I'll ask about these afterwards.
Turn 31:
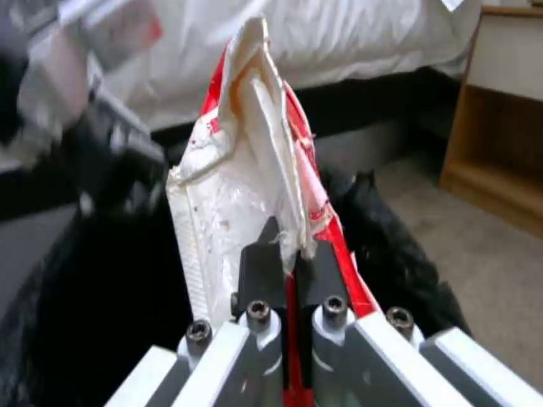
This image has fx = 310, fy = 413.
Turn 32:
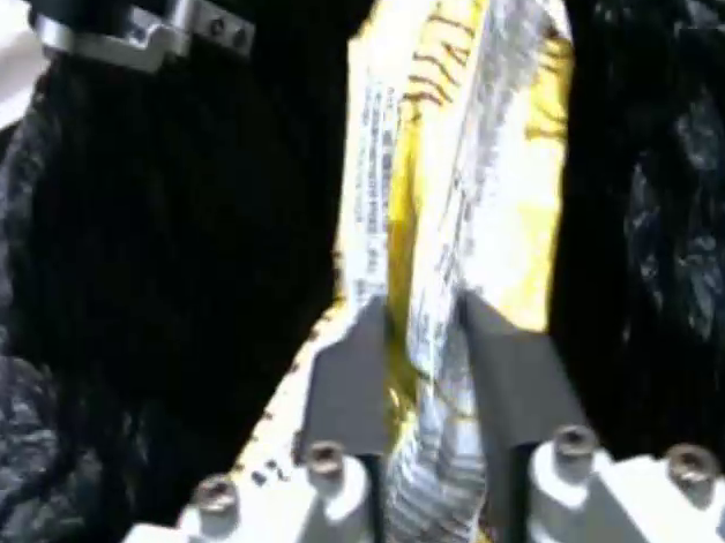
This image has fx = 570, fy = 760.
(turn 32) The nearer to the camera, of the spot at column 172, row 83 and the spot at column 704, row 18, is the spot at column 704, row 18.
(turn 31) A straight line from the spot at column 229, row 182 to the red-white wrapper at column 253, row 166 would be 0.013 m long.
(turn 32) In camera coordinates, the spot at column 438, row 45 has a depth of 0.131 m.
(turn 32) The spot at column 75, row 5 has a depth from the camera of 0.160 m.
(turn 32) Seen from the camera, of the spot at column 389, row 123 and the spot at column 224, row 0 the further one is the spot at column 224, row 0.
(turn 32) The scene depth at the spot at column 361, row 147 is 0.136 m.
